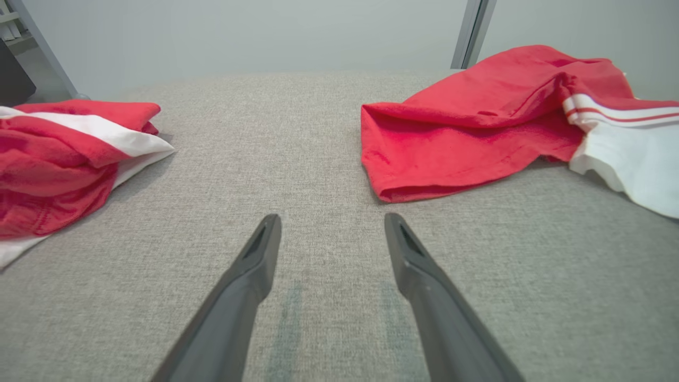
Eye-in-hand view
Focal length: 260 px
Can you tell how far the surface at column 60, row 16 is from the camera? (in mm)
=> 524
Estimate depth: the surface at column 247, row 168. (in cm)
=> 19.5
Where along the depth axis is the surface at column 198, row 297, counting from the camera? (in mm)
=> 132
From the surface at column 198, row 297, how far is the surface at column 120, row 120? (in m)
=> 0.136
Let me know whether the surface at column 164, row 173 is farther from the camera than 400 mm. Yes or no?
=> no
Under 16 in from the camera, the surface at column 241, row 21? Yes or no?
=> no
